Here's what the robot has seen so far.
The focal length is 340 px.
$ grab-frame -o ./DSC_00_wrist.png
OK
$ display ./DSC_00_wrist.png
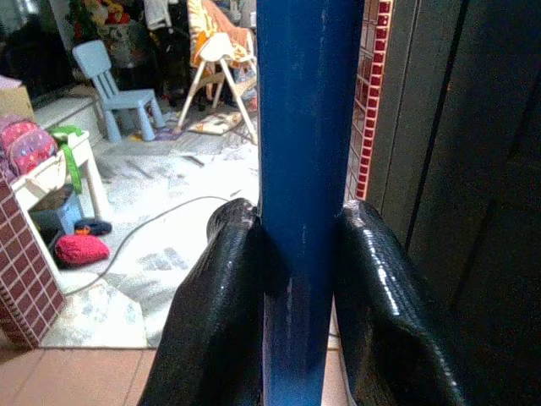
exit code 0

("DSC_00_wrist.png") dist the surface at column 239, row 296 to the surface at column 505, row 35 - 650 millimetres
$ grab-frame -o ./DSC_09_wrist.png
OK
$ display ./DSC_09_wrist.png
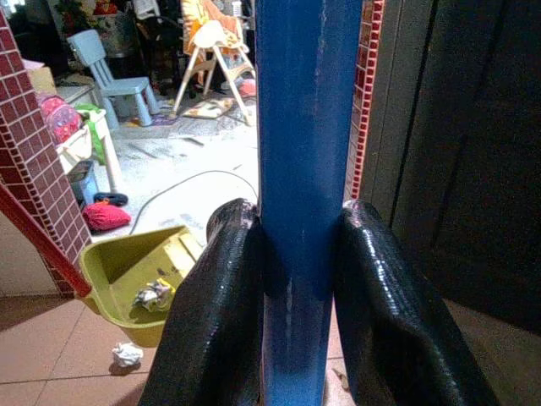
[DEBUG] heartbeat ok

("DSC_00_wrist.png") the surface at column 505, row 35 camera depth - 529 millimetres
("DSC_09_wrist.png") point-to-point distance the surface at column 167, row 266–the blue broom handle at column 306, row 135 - 799 millimetres
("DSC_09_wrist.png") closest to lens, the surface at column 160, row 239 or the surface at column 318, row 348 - The surface at column 318, row 348
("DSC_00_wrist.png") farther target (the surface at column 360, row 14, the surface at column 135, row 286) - The surface at column 135, row 286
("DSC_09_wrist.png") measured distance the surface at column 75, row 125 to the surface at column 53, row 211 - 407 millimetres
